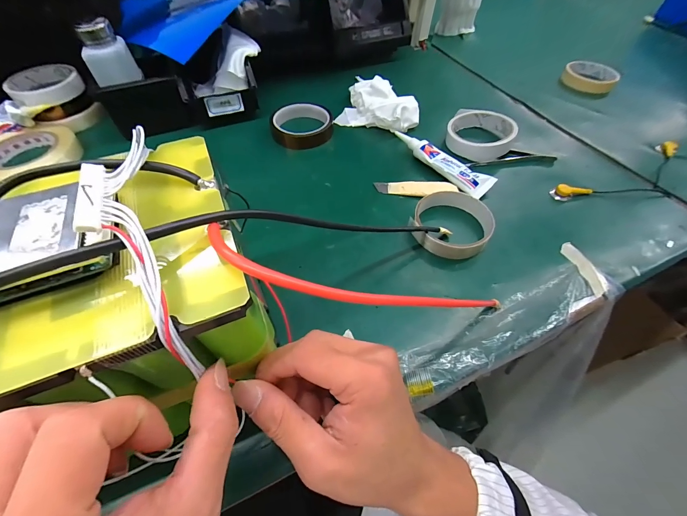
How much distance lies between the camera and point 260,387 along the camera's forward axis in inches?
6.73

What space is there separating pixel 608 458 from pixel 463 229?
1150 millimetres

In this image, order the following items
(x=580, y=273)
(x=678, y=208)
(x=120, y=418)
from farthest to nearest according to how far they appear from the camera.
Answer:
(x=678, y=208)
(x=580, y=273)
(x=120, y=418)

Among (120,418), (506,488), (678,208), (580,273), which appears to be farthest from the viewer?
(678,208)

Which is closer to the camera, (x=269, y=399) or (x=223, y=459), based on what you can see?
(x=223, y=459)

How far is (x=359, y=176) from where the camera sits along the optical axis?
0.40 meters

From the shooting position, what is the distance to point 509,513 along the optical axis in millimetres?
191

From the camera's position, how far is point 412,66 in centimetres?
60.8

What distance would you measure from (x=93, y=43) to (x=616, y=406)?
1416mm

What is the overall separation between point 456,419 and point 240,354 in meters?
0.66

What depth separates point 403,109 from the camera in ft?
1.40

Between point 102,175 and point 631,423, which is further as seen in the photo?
point 631,423

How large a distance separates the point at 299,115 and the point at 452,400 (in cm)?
66.1

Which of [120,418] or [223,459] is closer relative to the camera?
[120,418]

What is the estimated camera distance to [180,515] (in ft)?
0.38

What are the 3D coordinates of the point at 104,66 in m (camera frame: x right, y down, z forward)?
(-0.307, -0.246, 0.391)

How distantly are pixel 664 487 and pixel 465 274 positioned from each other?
115.1 centimetres

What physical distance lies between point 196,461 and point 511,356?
245mm

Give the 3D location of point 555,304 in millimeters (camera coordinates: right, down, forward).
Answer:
(195, 43, 280)

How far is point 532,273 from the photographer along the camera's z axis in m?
0.31

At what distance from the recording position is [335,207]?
0.37 m

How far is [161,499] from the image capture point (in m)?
0.12

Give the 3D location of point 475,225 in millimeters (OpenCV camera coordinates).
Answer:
(150, -37, 346)
